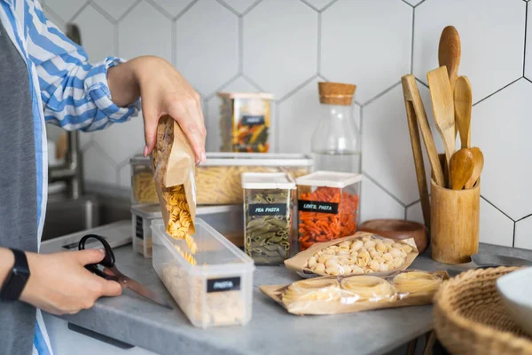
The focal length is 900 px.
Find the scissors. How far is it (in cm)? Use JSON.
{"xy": [116, 272], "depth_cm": 148.9}
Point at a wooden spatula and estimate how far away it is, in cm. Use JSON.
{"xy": [442, 108], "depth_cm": 156.8}
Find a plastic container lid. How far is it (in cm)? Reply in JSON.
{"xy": [257, 159], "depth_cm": 169.3}
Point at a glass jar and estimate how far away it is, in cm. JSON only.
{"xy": [337, 130], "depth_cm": 176.2}
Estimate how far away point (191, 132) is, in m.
1.437
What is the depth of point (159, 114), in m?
1.483
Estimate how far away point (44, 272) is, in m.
1.353
